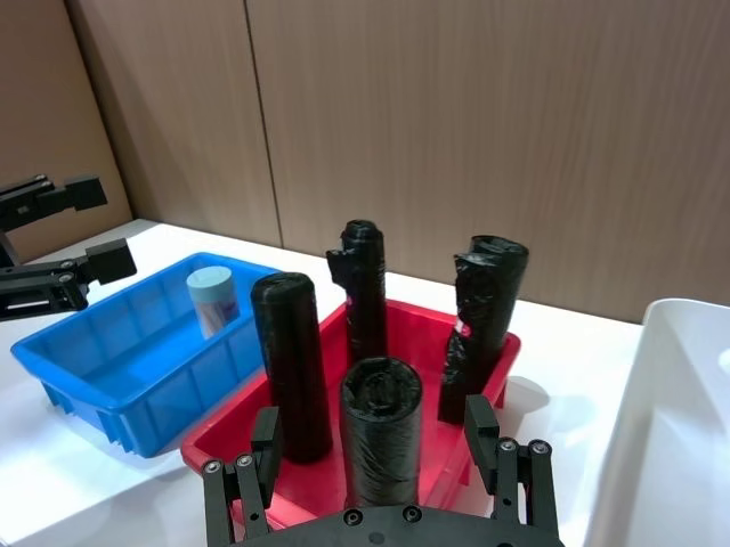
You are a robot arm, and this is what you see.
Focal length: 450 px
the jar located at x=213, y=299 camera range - 49.3 cm
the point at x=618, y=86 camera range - 43.4 cm
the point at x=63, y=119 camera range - 77.2 cm
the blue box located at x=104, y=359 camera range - 49.8 cm
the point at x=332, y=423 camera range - 40.4 cm
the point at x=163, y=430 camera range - 39.1 cm
